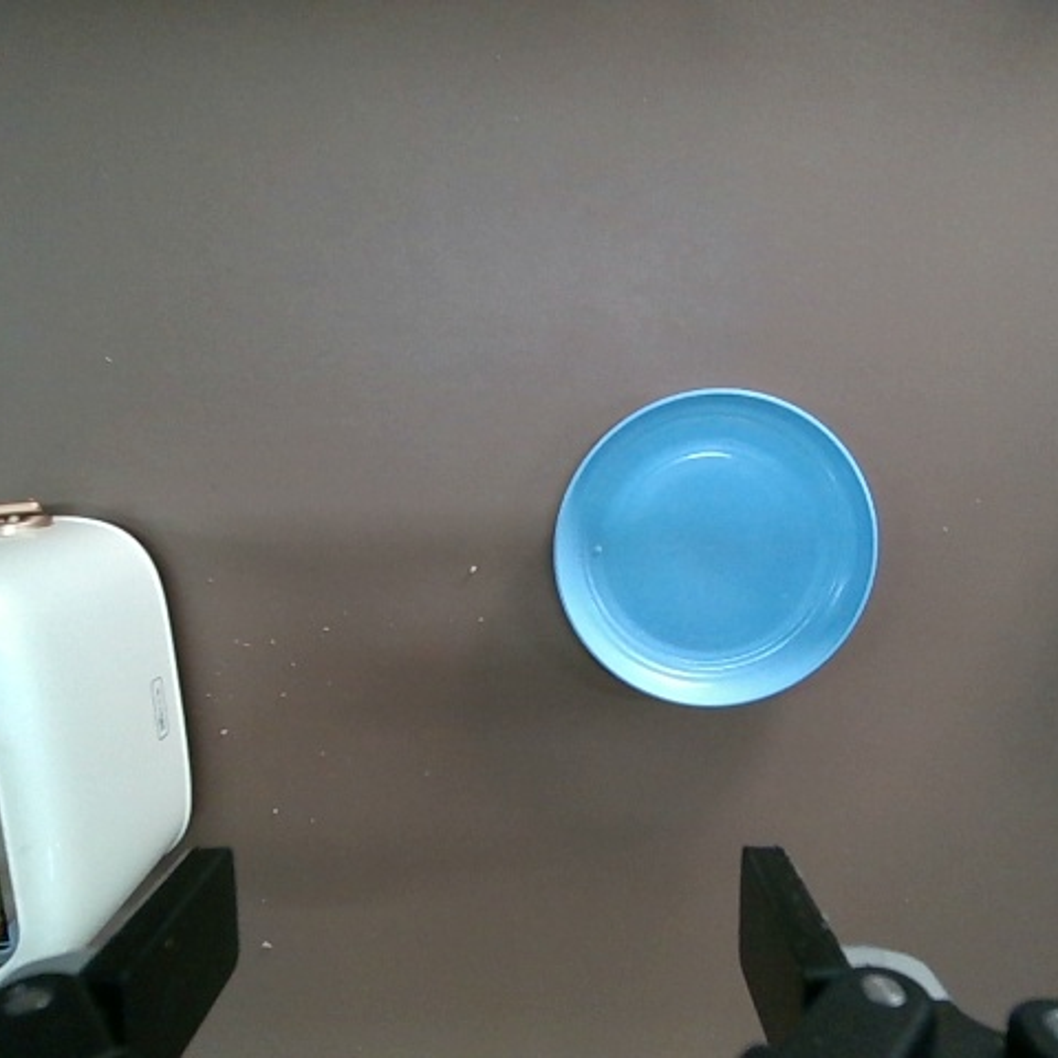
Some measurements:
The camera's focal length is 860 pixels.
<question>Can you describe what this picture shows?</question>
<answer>A plain dish sits on a brown surface scattered with small crumbs, with part of a white appliance that looks like a toaster at the left and black gripper fingers at the bottom.</answer>
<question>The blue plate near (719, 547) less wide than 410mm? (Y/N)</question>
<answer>Y</answer>
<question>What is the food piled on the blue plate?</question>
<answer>There's no food piled on it; it looks empty.</answer>
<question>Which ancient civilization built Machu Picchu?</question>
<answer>The Inca</answer>
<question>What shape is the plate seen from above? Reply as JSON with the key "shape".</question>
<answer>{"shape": "round"}</answer>
